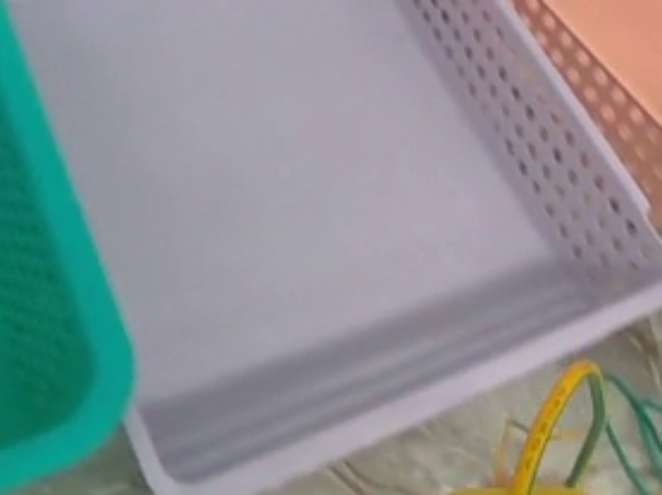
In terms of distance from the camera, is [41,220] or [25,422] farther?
[25,422]

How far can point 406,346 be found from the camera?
1.531ft

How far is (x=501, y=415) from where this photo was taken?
0.459 m

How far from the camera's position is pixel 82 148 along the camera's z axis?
494 millimetres

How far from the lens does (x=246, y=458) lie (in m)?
0.428

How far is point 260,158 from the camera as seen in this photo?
0.510 m

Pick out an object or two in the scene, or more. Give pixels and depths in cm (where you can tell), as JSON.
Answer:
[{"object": "purple basket", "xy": [510, 94], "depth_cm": 50.3}, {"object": "yellow cable", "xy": [541, 429]}]

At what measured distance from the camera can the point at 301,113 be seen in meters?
0.530

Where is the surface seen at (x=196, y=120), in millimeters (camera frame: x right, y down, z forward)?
(-70, -68, 516)

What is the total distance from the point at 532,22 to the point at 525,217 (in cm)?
11.2

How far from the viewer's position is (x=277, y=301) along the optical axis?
46.8 centimetres

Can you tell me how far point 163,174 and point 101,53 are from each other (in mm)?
84

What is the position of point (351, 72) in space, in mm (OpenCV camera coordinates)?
(13, -103, 551)

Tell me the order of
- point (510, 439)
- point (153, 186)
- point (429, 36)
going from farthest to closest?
point (429, 36) → point (153, 186) → point (510, 439)

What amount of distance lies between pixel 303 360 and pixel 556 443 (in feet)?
0.426

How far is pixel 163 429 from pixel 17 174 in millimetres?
127

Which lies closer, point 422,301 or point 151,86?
point 422,301

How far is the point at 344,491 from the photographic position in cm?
42.9
